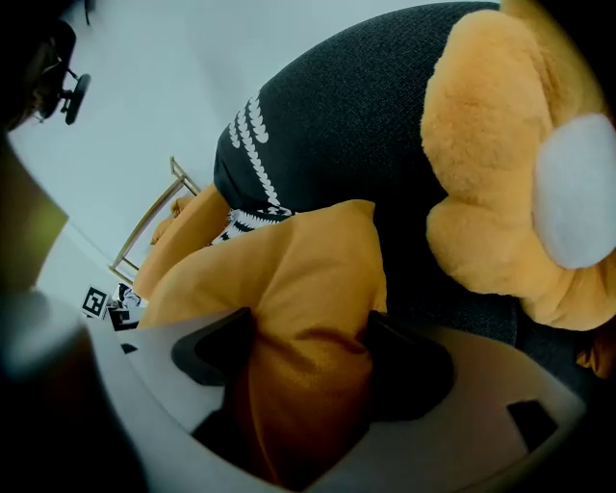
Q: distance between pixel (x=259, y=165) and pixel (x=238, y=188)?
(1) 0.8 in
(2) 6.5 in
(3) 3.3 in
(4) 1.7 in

(2) 6.5 in

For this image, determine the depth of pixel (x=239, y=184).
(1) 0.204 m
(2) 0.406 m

(2) 0.406 m

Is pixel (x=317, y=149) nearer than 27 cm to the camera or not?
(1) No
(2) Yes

(2) Yes

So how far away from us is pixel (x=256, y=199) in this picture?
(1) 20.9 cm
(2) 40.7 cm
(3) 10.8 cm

(2) 40.7 cm

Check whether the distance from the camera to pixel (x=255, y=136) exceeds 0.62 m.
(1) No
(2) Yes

(1) No

